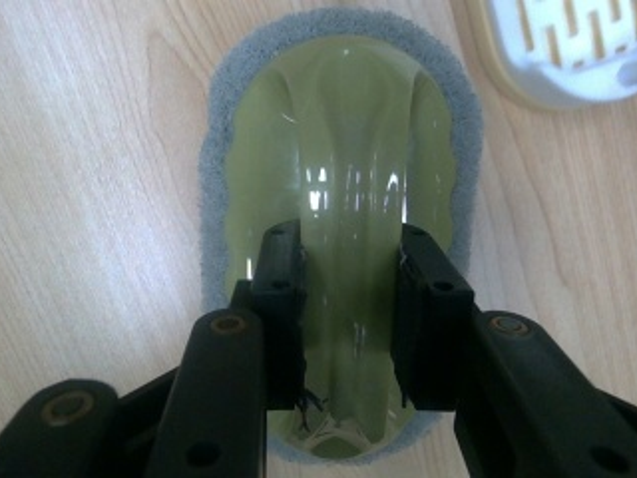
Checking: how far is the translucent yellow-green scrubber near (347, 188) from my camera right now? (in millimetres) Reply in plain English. I'd say 88mm.
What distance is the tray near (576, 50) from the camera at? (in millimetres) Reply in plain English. About 165mm from the camera.
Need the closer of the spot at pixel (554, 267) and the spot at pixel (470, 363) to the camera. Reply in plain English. That would be the spot at pixel (470, 363).
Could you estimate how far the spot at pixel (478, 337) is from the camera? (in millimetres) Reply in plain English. About 72mm from the camera.
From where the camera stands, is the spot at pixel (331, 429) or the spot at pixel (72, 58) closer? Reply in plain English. The spot at pixel (331, 429) is in front.
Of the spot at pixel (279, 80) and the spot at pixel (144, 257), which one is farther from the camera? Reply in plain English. That's the spot at pixel (144, 257).
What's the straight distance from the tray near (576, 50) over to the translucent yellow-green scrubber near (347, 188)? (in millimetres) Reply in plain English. The distance is about 133mm.
